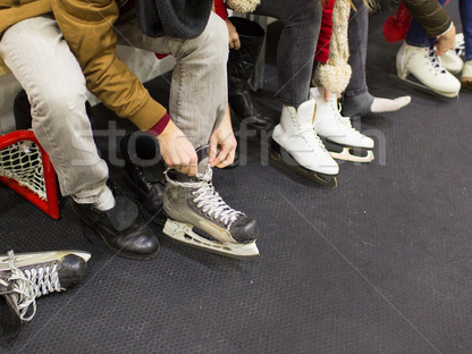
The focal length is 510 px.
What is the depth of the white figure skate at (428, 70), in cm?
179.5
